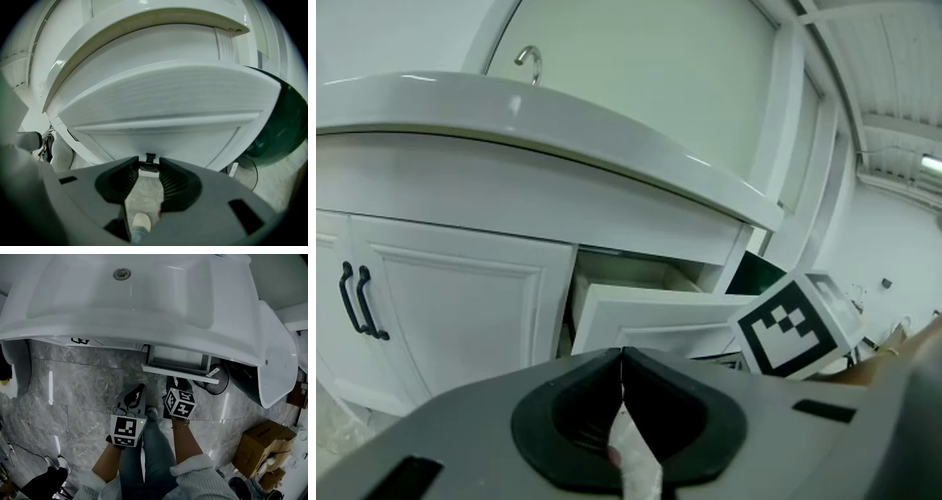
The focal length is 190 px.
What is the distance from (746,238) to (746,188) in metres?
0.138

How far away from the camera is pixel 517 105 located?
0.392 feet

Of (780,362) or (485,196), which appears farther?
(485,196)

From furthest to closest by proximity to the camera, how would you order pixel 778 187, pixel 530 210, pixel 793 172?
pixel 793 172
pixel 778 187
pixel 530 210

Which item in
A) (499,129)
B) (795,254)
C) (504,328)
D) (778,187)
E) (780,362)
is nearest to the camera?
(780,362)

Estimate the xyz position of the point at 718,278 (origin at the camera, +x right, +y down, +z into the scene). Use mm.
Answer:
(177, 54, 361)

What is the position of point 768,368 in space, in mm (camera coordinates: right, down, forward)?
(90, 75, 96)

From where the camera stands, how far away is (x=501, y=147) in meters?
0.154

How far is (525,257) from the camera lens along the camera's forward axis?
204 millimetres

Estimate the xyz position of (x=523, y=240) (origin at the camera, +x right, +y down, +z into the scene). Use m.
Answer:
(-0.116, -0.011, 0.197)

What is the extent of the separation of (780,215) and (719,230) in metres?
0.142

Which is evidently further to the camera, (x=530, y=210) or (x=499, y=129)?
(x=530, y=210)

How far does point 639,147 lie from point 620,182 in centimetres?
5.3

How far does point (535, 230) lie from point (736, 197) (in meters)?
0.260

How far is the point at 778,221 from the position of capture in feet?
1.043

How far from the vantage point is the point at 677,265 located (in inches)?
17.43

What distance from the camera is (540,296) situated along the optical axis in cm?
22.8

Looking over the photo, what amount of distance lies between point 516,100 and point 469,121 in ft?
0.136

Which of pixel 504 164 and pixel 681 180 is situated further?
pixel 681 180

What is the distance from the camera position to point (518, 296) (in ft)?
0.713

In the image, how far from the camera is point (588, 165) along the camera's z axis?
195mm

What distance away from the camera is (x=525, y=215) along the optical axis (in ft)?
0.617

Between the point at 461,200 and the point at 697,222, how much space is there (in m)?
0.300
